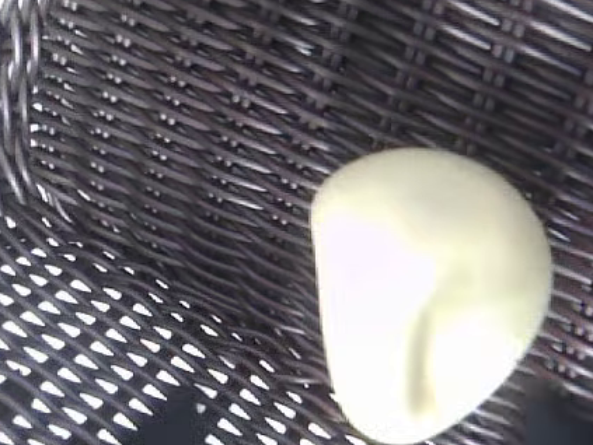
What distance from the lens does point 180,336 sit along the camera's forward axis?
0.671 feet

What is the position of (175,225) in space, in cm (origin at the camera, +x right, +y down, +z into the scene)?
(-3.4, 0.1, 20.7)

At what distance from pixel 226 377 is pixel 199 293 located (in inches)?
1.03

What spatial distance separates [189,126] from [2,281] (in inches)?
2.73

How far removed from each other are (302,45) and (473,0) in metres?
0.044

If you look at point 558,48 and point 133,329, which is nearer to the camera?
point 558,48

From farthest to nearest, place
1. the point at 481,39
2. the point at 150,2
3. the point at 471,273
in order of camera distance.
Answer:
the point at 150,2, the point at 481,39, the point at 471,273

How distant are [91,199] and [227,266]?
4.6 cm

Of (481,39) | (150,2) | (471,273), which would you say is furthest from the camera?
(150,2)

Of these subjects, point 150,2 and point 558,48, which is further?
point 150,2

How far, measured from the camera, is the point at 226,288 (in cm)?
20.5

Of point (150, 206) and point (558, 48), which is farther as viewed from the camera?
point (150, 206)

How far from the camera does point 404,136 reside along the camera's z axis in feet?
0.584

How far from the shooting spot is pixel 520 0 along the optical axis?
0.536ft

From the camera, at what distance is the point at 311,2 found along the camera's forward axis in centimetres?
18.1

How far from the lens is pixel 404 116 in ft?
0.582

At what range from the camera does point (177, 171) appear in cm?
20.4

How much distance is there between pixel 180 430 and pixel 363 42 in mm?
111

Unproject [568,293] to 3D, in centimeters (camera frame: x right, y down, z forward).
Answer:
(6.6, 1.7, 17.0)

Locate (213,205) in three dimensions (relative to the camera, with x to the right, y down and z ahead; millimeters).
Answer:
(-23, -5, 201)

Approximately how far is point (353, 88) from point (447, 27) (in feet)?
0.089

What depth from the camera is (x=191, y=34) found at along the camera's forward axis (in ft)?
0.640

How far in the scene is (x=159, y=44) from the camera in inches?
7.85
